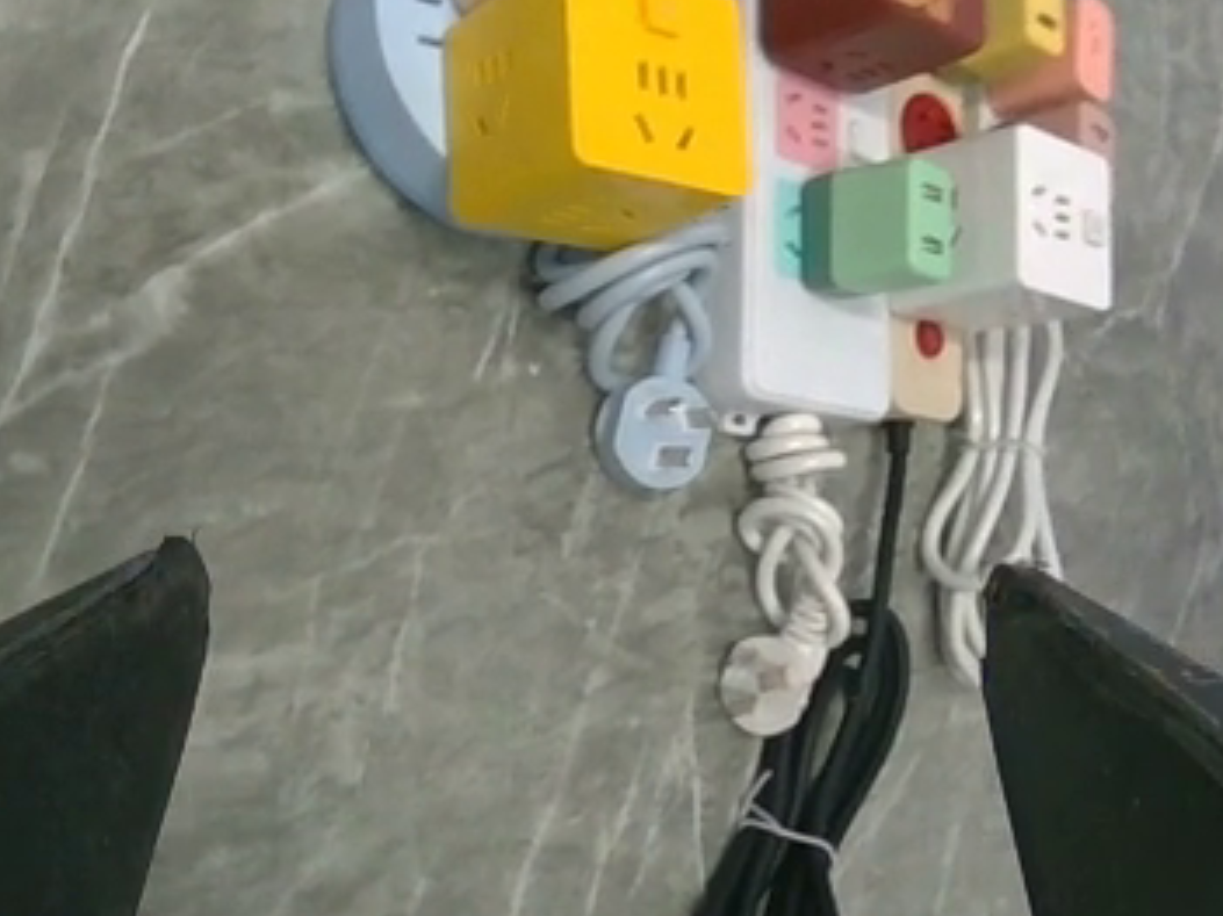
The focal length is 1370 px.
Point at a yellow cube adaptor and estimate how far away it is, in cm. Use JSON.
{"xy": [597, 120], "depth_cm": 33.4}
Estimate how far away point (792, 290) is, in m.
0.472
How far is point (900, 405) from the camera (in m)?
0.512
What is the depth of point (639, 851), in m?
0.448
